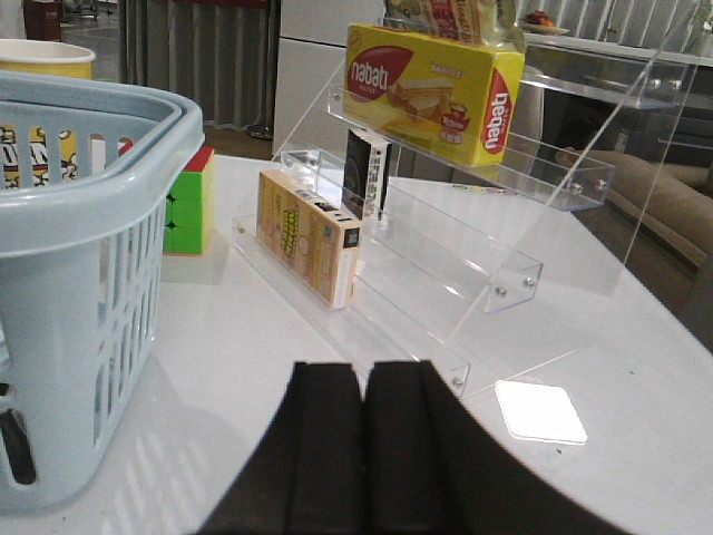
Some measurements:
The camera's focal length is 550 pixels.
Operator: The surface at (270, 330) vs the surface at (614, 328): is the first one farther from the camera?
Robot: No.
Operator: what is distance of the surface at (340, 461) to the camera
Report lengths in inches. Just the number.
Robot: 3.2
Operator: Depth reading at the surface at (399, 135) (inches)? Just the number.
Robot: 20.4
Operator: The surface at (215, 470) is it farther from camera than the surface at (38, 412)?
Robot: Yes.
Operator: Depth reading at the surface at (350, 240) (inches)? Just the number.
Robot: 18.5
